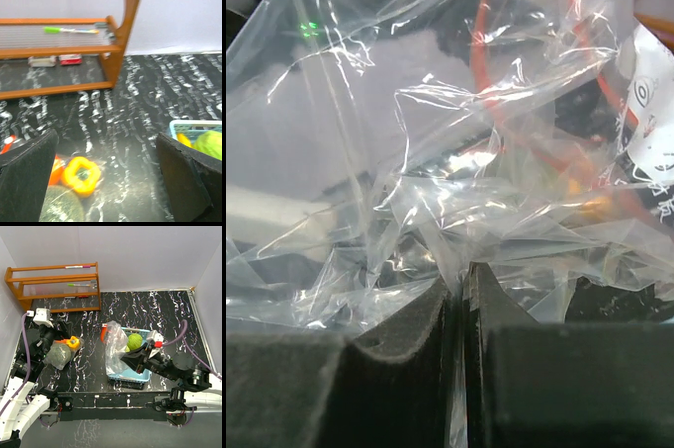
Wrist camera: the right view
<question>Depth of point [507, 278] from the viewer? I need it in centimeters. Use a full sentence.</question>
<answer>Relative to the camera, point [507, 278] sits at a depth of 11.0 cm.</answer>
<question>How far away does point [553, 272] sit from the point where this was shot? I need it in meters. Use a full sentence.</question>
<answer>In this image, the depth of point [553, 272] is roughly 0.112 m.</answer>
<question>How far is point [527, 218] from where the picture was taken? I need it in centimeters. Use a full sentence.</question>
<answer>From where the picture was taken, point [527, 218] is about 10.5 cm away.</answer>
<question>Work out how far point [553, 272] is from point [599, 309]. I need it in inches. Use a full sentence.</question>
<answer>The vector from point [553, 272] to point [599, 309] has a length of 15.7 in.</answer>
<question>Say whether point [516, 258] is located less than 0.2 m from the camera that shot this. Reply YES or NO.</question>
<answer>YES</answer>
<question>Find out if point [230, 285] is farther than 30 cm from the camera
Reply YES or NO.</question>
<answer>NO</answer>
